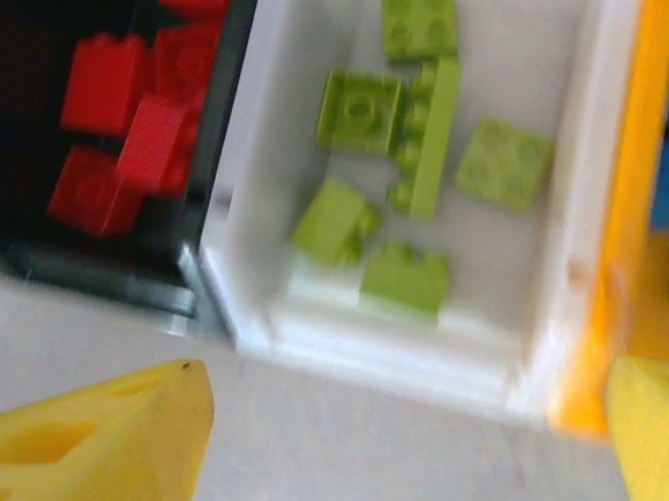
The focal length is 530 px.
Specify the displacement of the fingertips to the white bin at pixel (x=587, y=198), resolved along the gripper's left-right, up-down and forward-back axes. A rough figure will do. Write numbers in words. right by two inches, up by zero inches, forward by three inches
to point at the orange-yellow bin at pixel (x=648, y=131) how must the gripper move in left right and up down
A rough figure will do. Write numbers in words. right by three inches, up by one inch
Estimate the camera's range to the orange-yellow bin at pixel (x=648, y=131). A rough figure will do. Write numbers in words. six inches
